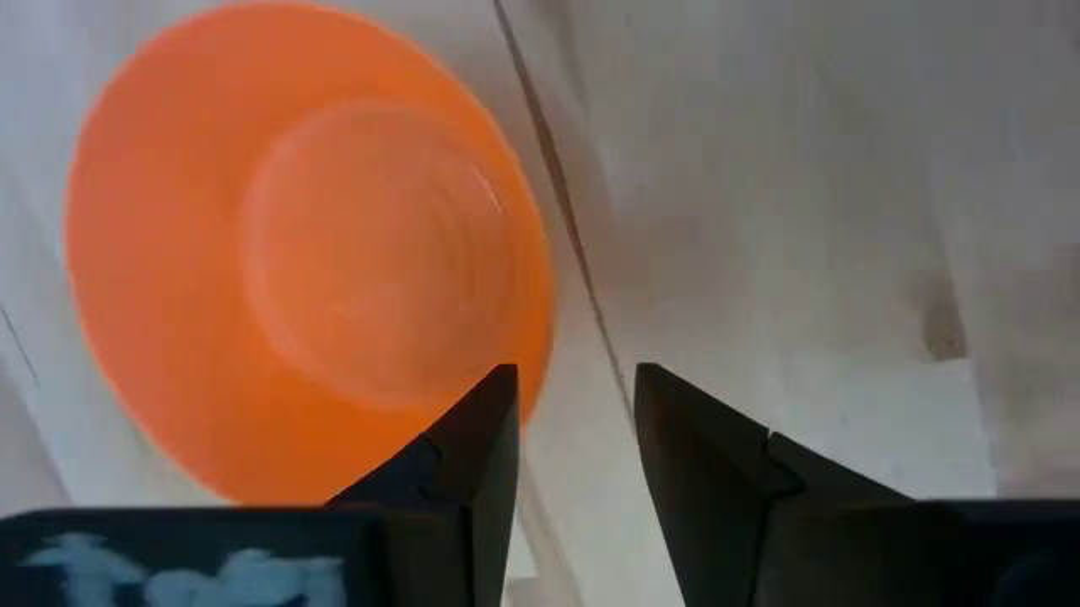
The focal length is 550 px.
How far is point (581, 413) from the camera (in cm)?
16.1
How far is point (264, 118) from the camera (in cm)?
14.8
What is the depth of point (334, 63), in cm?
13.8
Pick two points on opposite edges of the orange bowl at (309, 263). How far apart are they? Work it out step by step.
Real size ≈ 11.6 cm
Edge pixels: (85, 329), (514, 155)
Apparent size = √((514 - 85)² + (329 - 155)²) = 463 px
